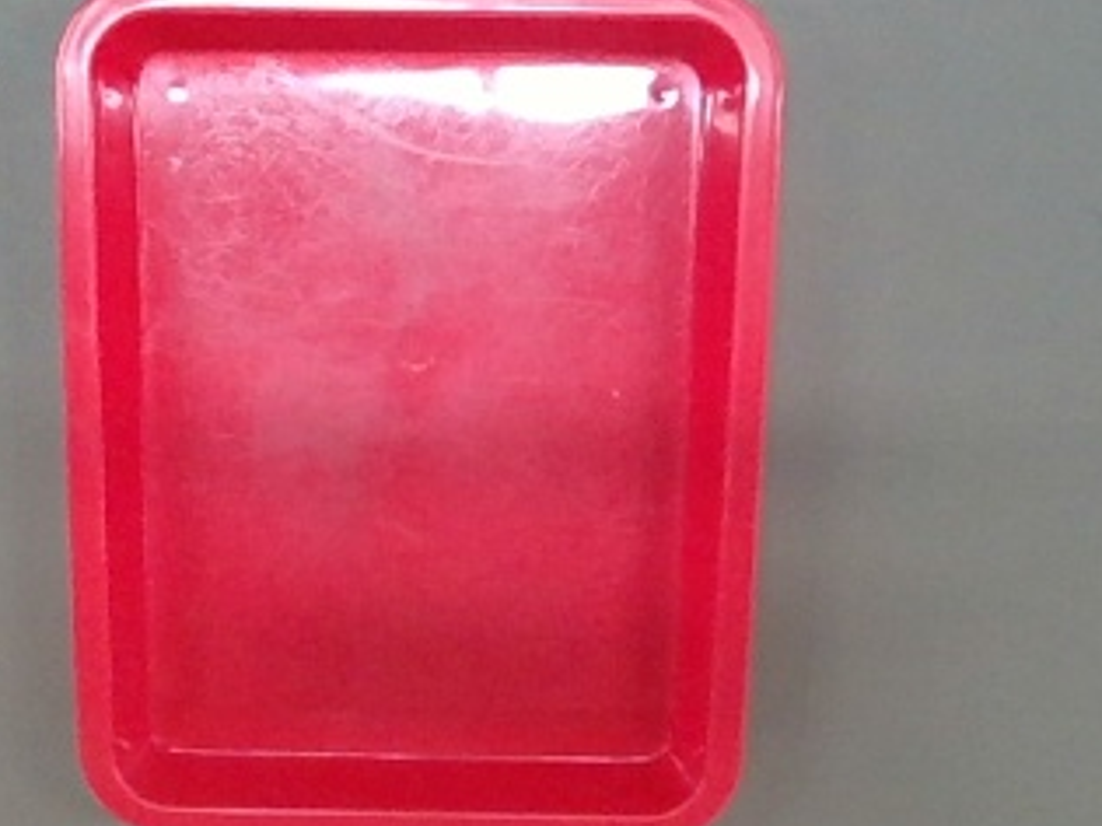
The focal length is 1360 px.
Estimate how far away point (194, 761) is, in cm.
56.1
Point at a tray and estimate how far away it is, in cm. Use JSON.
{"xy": [421, 243], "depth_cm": 52.6}
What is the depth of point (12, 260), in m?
0.532
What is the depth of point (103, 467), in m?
0.518
